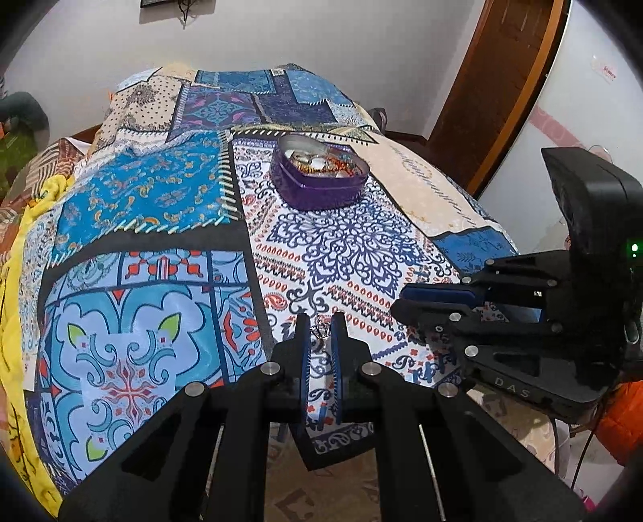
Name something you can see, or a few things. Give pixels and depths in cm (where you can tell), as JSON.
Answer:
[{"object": "door", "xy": [506, 80]}, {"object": "small earring", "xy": [318, 330], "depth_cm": 14.6}, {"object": "bedspread", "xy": [354, 245], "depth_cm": 19.9}]

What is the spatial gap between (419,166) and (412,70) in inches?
68.48

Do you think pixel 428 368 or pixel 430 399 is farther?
pixel 428 368

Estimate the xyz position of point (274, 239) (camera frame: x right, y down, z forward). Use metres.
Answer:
(-0.037, -0.015, 0.190)

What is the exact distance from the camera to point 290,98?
0.61m

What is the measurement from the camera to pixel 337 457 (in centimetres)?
8.9

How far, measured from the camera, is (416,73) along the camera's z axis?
143.6 centimetres

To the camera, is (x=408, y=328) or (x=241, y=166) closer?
(x=408, y=328)

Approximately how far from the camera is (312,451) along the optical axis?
0.09m

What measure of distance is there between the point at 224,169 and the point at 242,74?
2.292 feet

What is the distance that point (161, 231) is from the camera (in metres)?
0.17

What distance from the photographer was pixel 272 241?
7.45 inches

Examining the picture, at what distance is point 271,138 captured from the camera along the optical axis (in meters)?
0.29

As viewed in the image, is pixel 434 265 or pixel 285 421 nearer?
pixel 285 421

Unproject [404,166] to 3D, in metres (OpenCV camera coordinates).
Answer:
(0.128, -0.143, 0.351)

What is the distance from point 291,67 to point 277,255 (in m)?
0.83

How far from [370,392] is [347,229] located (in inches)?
6.21

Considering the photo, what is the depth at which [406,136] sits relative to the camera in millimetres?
1967
